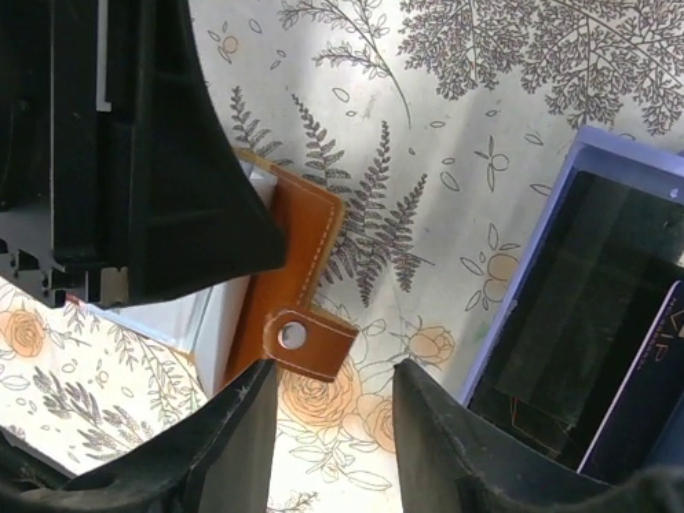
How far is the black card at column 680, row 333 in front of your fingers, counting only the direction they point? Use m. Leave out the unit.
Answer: 0.033
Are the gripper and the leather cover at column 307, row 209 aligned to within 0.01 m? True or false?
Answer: false
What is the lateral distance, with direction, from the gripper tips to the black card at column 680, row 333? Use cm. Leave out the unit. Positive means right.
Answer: 11.3
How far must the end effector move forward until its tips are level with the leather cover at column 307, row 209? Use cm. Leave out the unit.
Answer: 8.4
